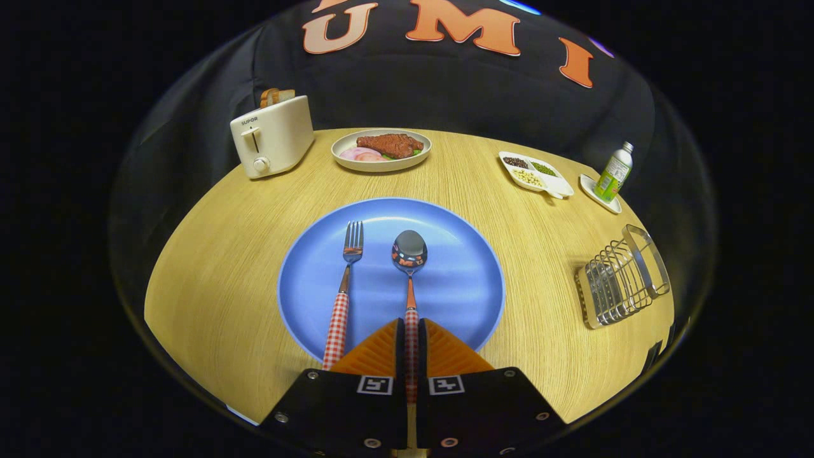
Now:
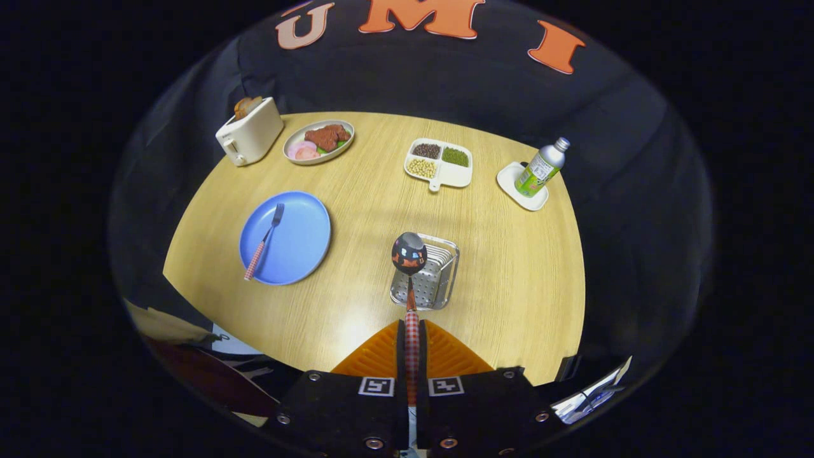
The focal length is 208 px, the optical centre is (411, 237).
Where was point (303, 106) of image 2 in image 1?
[325, 124]
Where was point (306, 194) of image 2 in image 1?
[413, 203]
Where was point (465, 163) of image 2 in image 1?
[554, 174]
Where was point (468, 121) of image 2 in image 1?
[515, 140]
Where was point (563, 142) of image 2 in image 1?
[629, 145]
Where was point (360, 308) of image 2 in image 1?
[561, 360]
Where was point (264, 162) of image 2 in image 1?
[298, 173]
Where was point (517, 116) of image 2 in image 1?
[557, 132]
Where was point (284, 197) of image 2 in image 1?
[367, 209]
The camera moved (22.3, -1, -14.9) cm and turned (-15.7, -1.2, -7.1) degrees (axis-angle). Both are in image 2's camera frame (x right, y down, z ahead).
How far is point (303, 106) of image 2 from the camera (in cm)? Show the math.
Match in image 1: (325, 124)
Lens distortion: too large to triangulate
Depth by eye ≈ 61.4 cm
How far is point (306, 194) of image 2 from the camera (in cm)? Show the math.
Match in image 1: (413, 203)
Lens distortion: too large to triangulate
Depth by eye ≈ 36.5 cm
